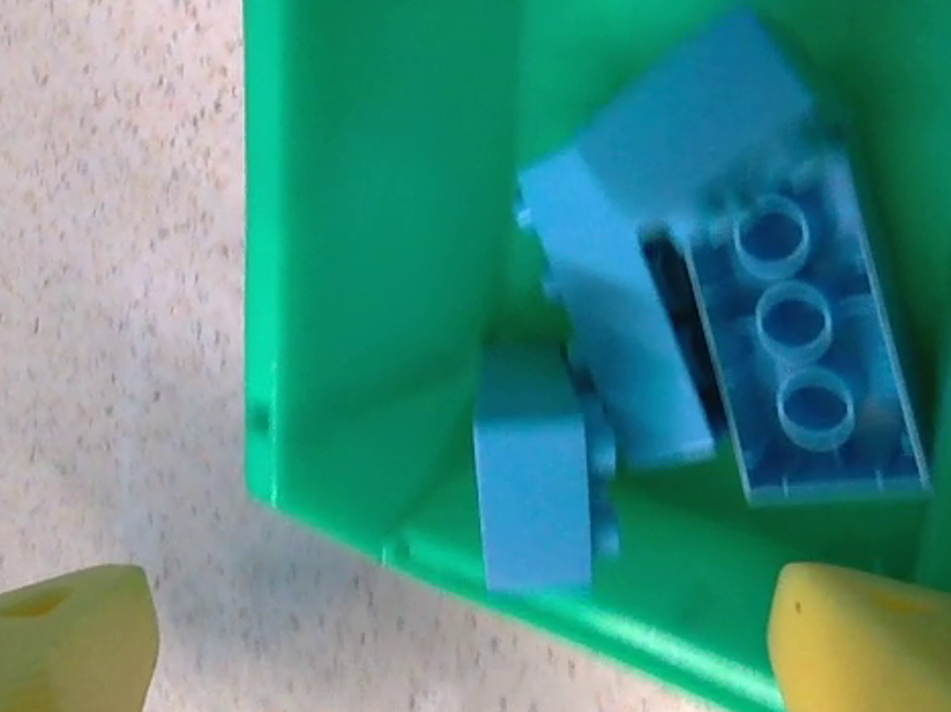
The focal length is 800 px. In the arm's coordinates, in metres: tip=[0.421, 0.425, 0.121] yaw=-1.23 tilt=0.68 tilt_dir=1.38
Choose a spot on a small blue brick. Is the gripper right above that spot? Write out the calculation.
Small blue brick: at (538, 472)
Where the gripper would land: (672, 446)
Offset right in the image ≈ -0.014 m
Offset up in the image ≈ 0.001 m
Image right, in the arm's axes = (cos(yaw), sin(yaw)) = (cos(-1.23), sin(-1.23)) = (0.334, -0.942)
Image up, in the arm's axes = (-sin(yaw), cos(yaw)) = (0.942, 0.334)
Move = offset right × image right + offset up × image up = -0.014 × (0.334, -0.942) + 0.001 × (0.942, 0.334) = (-0.004, 0.014) m
Goal = tip + move = (0.421, 0.425) + (-0.004, 0.014) = (0.417, 0.439) m
Distance to move = √((-0.004)² + 0.014²) = 0.015 m
Lined up (within 0.02 m)? 0.015 < 0.02, so yes
